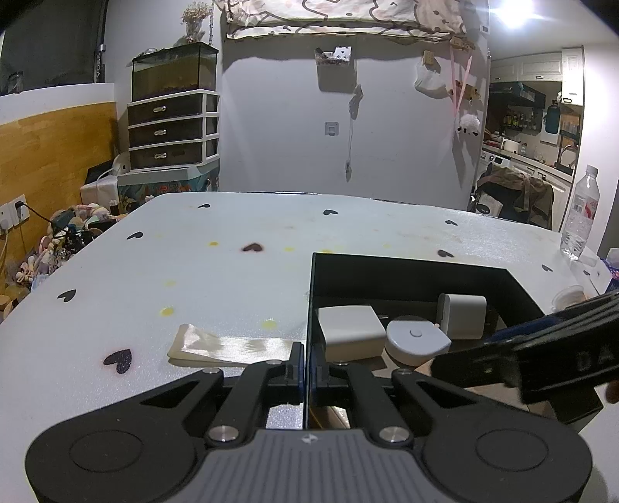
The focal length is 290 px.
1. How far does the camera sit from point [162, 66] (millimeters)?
736
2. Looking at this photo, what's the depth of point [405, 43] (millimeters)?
795
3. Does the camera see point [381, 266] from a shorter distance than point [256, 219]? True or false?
true
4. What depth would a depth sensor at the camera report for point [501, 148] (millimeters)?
2125
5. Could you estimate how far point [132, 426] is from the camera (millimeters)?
56
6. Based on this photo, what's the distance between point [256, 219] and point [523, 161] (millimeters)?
2579
